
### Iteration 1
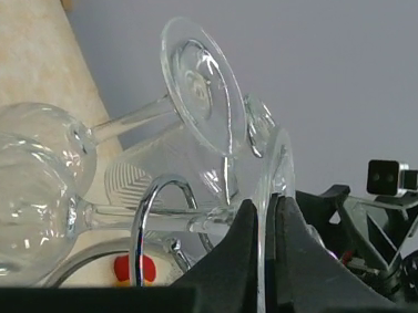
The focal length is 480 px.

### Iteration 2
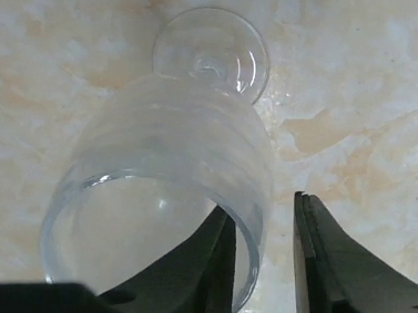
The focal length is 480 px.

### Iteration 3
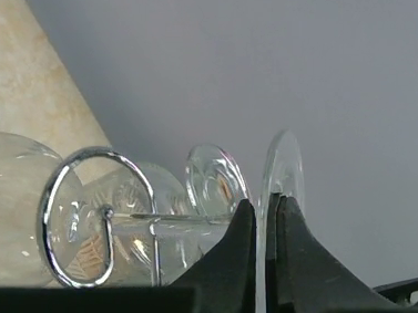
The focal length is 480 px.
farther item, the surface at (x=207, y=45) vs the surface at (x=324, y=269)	surface at (x=207, y=45)
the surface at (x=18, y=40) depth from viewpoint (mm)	667
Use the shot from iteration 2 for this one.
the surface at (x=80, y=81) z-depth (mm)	299
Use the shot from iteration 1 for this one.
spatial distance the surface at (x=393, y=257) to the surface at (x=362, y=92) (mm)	391
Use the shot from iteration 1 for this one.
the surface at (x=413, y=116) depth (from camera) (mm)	758
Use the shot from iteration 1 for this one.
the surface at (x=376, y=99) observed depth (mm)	770
